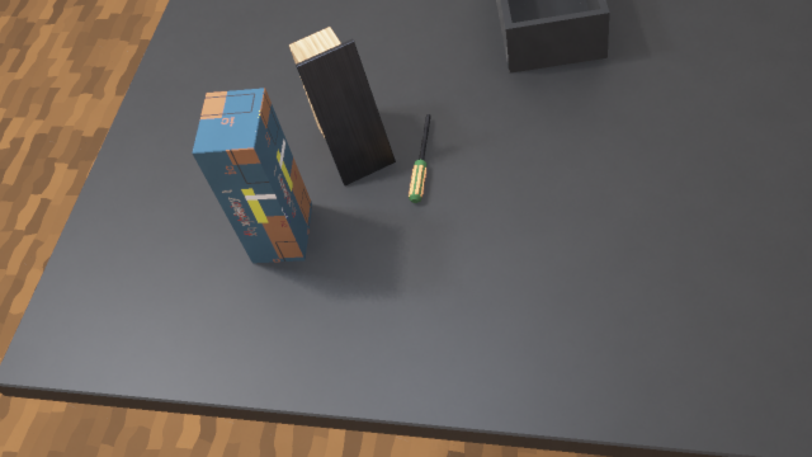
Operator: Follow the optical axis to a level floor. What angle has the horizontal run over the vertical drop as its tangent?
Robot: 36°
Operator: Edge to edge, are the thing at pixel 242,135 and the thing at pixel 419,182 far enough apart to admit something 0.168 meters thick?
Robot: no
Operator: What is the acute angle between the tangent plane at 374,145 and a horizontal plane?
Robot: 74°
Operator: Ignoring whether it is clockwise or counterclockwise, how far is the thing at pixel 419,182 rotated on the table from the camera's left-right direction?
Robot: 82°
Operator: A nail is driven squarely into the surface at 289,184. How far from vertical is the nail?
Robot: 90°
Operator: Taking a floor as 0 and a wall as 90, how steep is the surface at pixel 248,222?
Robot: 90°
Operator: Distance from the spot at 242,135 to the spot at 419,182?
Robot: 0.221 meters
